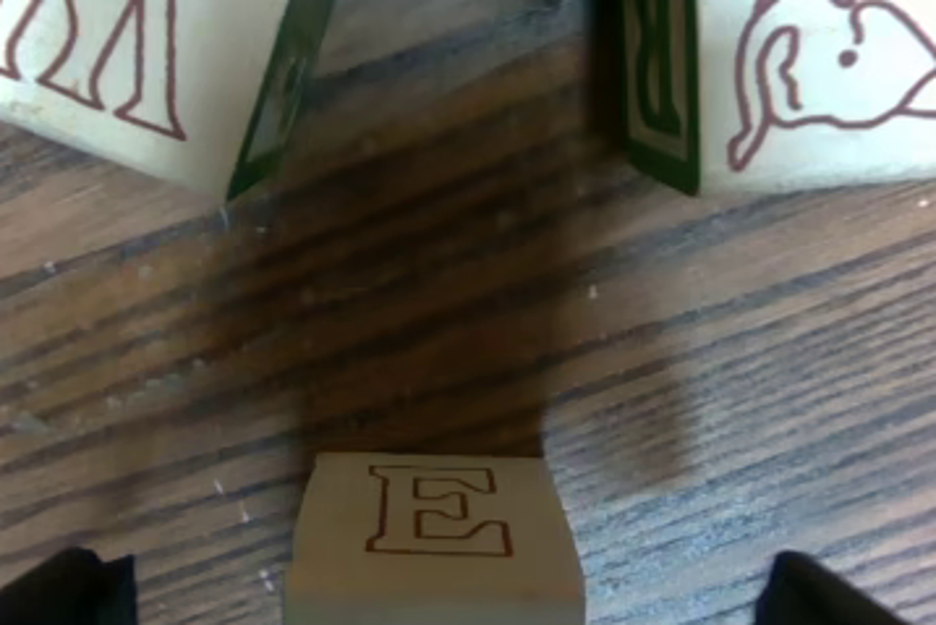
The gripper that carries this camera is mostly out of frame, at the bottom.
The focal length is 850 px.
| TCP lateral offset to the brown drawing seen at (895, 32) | Right 40mm. |
